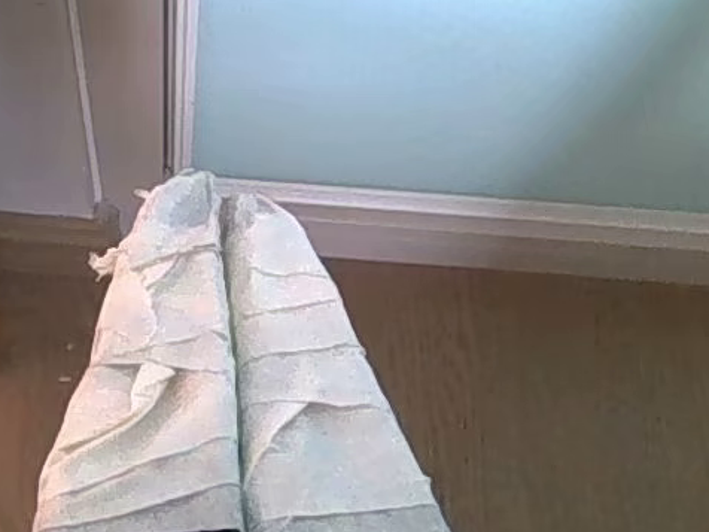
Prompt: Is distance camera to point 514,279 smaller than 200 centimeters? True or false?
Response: True.

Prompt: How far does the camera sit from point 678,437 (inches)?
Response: 31

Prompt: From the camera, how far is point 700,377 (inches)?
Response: 32

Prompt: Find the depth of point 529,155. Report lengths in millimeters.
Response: 688

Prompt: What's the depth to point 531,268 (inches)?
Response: 32

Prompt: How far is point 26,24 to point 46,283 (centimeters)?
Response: 29

